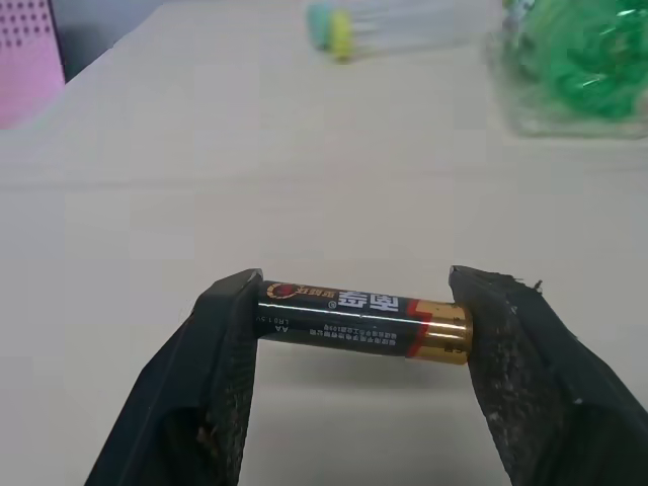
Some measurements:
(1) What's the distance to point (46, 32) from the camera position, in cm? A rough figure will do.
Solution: Estimated at 49 cm.
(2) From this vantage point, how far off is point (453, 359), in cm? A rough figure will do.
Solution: Close to 9 cm.
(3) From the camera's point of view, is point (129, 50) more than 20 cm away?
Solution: Yes
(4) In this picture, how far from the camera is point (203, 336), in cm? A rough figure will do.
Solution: Approximately 7 cm.
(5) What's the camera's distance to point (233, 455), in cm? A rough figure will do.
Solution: Somewhere near 7 cm.
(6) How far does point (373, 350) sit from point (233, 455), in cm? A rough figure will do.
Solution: That's roughly 4 cm.
